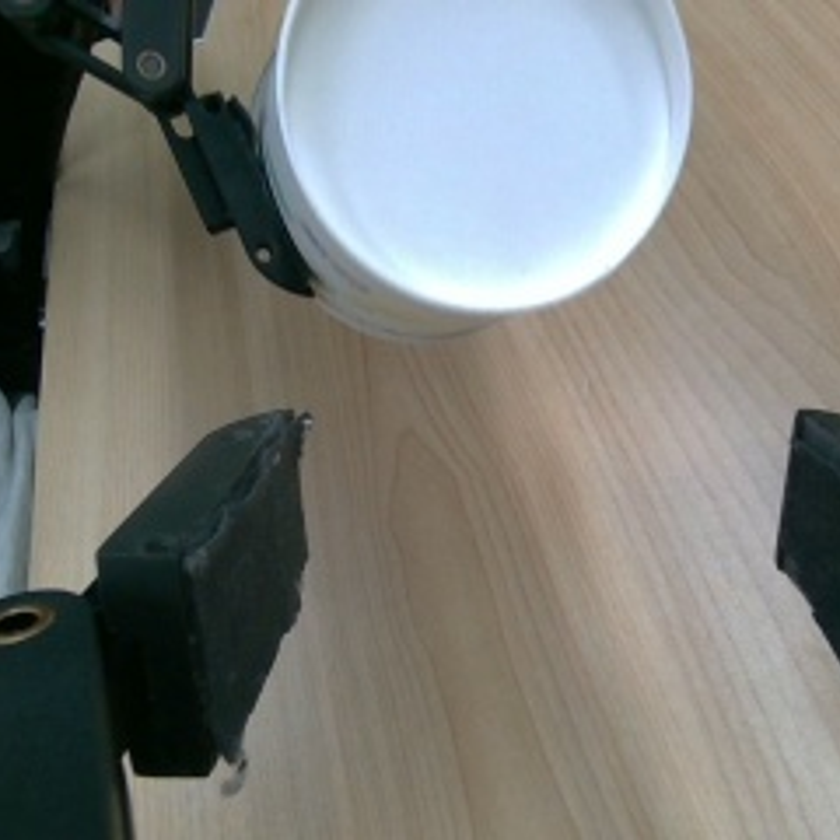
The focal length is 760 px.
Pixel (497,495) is 0.000m above the work surface.
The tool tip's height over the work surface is 0.097m.
